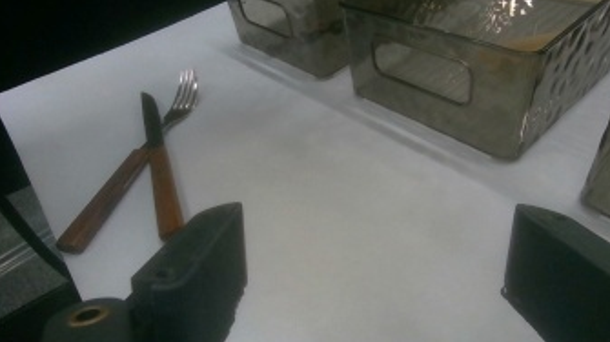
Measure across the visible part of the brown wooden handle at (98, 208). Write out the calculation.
True size ≈ 9.7 cm
Opposite edges: (65, 251), (147, 149)
Size in the image = √((147 − 65)² + (251 − 149)²) = 131 px
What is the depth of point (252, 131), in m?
0.322
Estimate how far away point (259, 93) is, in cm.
36.2
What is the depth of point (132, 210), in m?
0.276
